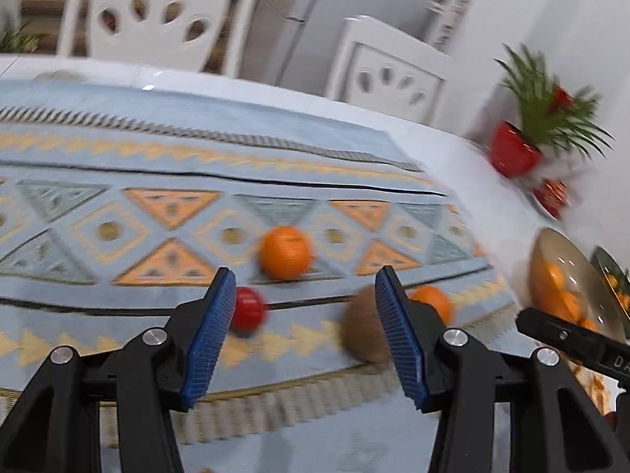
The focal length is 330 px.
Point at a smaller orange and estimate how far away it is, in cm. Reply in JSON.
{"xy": [284, 250], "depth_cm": 24.0}
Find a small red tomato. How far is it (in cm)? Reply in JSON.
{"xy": [252, 312], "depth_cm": 19.8}
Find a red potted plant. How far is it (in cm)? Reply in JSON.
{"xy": [557, 119], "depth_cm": 62.4}
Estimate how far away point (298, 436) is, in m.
0.164
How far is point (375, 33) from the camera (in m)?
0.648
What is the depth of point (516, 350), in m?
0.284
